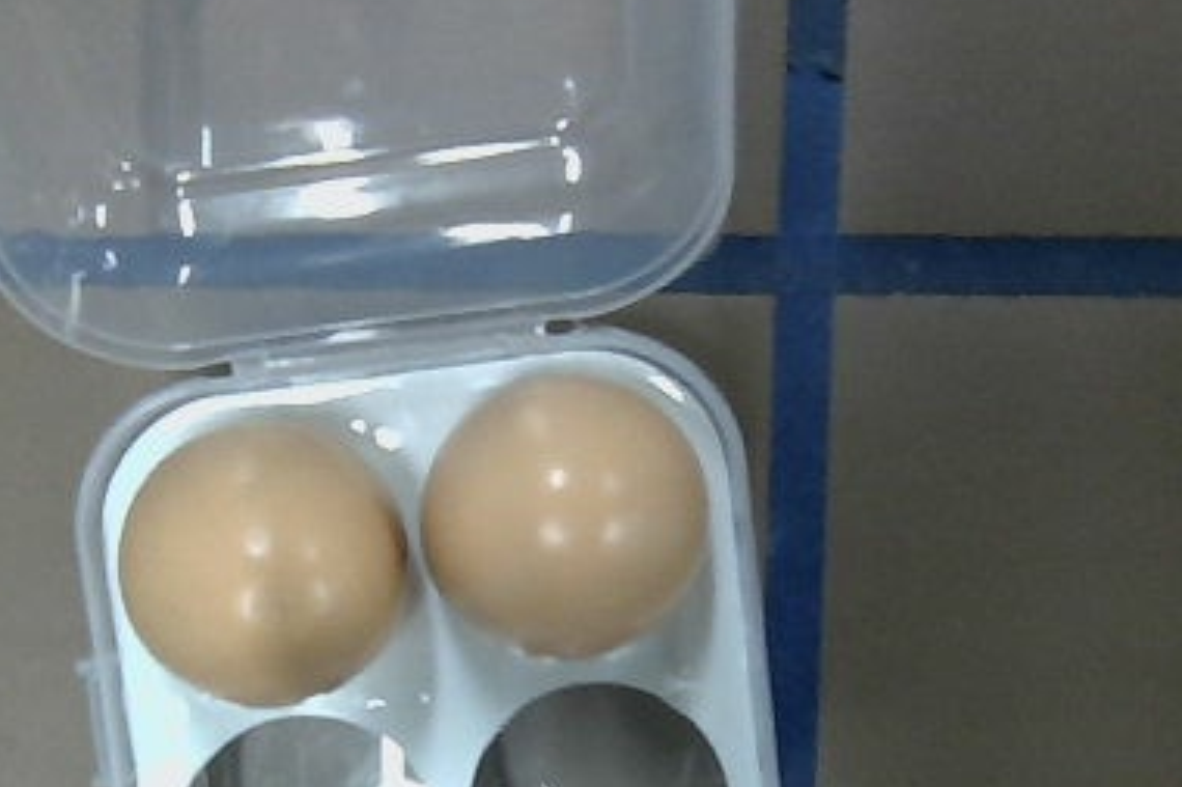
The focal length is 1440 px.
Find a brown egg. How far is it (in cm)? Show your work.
Location: (259, 549)
Endpoints: (119, 564), (402, 564)
Size in the image = 402 - 119 = 283 px
Real size ~ 4.0 cm
Depth = focal length * real size / size in the image = 1440 * 4.0 / 283 = 20.4 cm
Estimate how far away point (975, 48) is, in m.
0.240
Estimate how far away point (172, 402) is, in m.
0.224
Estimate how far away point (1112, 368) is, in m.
0.244
